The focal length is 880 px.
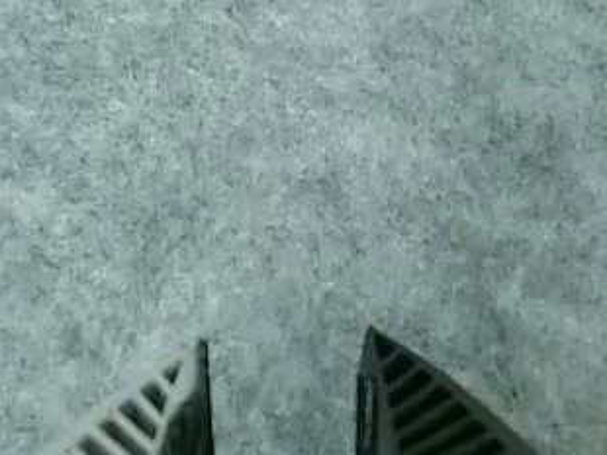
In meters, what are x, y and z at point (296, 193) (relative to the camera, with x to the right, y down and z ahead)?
(-0.002, -0.008, 0.196)

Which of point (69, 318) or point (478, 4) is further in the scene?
point (478, 4)

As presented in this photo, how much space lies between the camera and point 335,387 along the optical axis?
0.619 ft

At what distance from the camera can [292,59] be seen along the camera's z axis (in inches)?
8.01

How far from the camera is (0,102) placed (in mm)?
186

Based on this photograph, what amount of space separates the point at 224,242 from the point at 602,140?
0.10m

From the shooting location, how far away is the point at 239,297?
0.19 metres

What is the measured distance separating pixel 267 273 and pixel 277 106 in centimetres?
3.8

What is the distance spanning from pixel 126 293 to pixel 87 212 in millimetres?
19

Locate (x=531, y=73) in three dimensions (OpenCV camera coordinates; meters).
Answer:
(0.055, -0.037, 0.216)

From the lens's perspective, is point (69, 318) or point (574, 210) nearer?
point (69, 318)

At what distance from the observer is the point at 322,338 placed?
19.0 centimetres

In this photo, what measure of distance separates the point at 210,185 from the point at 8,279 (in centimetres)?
4.6

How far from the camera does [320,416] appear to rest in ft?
0.61

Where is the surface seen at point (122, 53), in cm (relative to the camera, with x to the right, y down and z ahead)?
(-4.0, -3.8, 19.5)

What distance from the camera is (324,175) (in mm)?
199

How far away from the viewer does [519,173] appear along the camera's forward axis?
0.687ft

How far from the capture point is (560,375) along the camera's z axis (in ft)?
0.66

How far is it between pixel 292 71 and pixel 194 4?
0.03 metres

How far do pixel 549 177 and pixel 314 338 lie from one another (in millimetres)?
70
